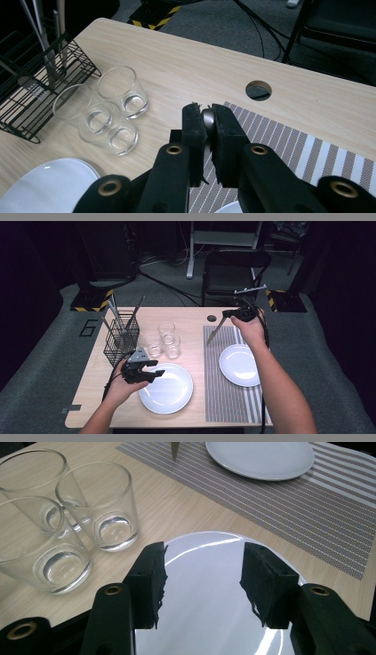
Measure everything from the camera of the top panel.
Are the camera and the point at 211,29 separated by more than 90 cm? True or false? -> true
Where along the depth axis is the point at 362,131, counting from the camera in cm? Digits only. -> 31.1
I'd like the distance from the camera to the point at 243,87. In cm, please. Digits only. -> 39.1
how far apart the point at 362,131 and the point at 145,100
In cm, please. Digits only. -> 38.2
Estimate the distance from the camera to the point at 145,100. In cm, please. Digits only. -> 39.4
